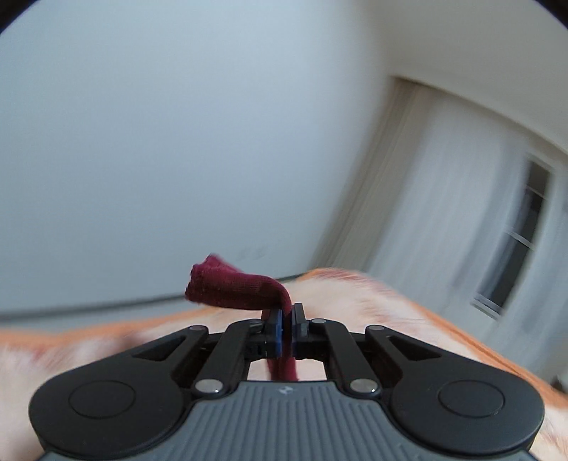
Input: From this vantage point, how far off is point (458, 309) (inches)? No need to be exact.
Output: Maybe 81 inches.
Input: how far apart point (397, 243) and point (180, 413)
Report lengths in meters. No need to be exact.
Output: Estimated: 2.57 meters.
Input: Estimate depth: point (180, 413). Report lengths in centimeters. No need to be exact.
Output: That's 5 centimeters.
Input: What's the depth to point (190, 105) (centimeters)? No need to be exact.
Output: It's roughly 99 centimeters from the lens.
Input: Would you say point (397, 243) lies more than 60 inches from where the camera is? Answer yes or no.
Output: yes
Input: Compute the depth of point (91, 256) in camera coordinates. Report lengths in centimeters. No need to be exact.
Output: 94 centimeters, roughly.
